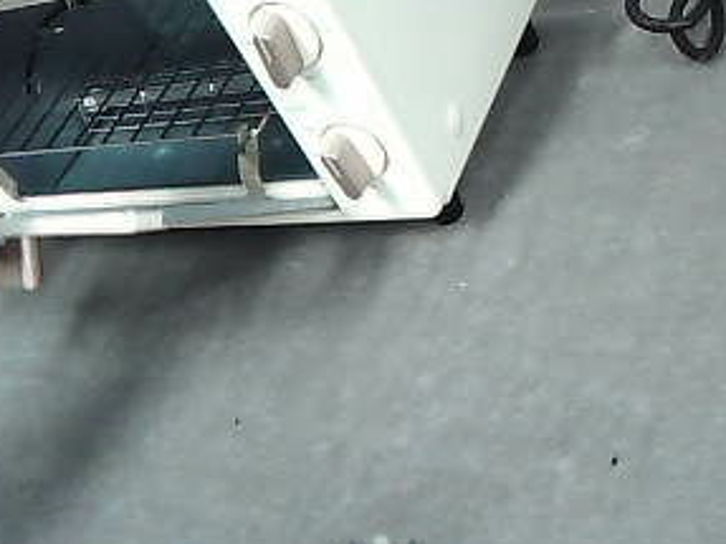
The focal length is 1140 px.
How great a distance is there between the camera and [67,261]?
2.586 ft

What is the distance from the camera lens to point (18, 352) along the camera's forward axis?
74.0 cm

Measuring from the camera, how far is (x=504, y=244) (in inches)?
24.08

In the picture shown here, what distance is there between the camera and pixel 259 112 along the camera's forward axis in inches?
29.77

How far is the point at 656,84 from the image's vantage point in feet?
2.12

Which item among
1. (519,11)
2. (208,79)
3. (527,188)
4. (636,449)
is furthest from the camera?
(208,79)

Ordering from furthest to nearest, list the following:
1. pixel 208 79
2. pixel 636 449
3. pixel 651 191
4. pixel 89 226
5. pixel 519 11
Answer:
pixel 208 79 > pixel 89 226 > pixel 519 11 > pixel 651 191 > pixel 636 449

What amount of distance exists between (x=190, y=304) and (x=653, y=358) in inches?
11.74

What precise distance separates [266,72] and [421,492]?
0.21 metres

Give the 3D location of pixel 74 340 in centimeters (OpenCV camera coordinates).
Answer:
(-18.3, 4.4, 72.5)

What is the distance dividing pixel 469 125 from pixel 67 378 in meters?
0.29

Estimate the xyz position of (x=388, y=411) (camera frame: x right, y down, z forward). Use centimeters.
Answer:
(1.3, 7.0, 56.8)

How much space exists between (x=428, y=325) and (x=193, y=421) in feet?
0.47

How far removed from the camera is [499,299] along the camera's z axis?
58.6cm

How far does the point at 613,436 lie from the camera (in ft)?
1.64

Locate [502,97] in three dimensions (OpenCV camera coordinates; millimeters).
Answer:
(85, -106, 699)

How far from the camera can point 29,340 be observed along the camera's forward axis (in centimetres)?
74.6

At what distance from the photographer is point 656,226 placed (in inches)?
22.52

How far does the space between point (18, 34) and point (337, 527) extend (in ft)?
1.50

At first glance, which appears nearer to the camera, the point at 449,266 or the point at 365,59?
the point at 365,59

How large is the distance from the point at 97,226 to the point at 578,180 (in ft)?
1.03

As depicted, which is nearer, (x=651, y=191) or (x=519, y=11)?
(x=651, y=191)

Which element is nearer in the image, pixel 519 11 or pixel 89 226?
pixel 519 11
